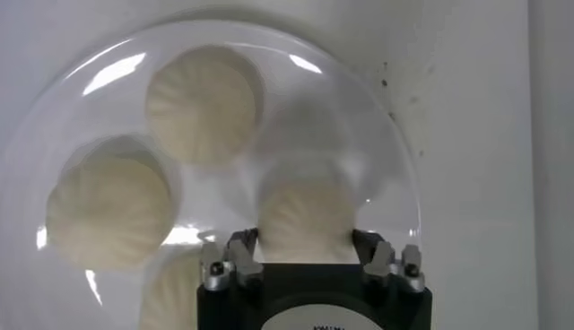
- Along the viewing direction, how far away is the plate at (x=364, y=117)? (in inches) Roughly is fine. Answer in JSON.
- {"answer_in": 9}
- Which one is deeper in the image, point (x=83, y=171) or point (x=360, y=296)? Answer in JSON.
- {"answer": "point (x=83, y=171)"}
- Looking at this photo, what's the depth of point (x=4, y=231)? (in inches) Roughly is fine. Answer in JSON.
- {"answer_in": 8}
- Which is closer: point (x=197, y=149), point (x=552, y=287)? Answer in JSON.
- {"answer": "point (x=197, y=149)"}
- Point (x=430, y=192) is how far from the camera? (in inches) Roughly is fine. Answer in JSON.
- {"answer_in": 11}
